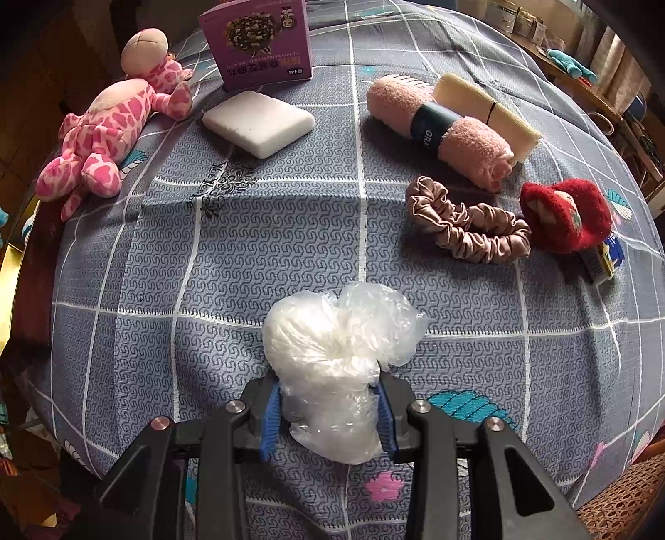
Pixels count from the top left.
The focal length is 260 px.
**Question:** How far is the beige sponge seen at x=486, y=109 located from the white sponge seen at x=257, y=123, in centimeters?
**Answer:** ~18.9 centimeters

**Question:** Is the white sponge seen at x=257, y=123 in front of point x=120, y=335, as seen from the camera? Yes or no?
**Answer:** No

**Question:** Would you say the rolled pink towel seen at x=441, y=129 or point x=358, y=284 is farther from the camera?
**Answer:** The rolled pink towel seen at x=441, y=129

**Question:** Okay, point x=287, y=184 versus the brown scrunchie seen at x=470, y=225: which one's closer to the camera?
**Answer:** The brown scrunchie seen at x=470, y=225

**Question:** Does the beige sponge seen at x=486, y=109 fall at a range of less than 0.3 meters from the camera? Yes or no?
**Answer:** Yes

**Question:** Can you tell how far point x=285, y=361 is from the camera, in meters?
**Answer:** ~0.097 meters

